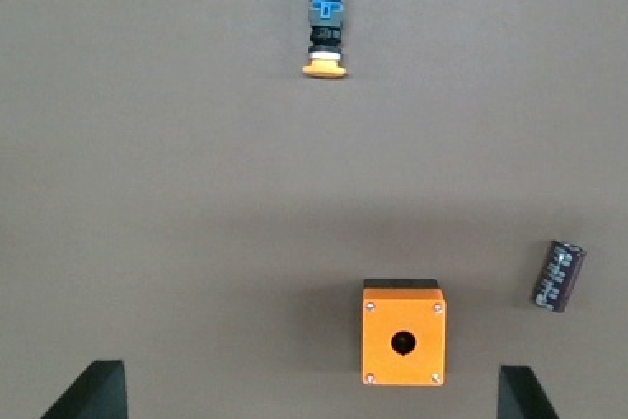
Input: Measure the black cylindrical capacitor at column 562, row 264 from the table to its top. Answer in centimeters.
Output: ~2.7 centimeters
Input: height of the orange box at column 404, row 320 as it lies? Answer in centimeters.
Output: ~6.0 centimeters
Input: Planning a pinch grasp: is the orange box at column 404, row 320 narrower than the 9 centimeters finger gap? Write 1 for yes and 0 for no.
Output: 1
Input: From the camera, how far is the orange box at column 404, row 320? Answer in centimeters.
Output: ~55.6 centimeters
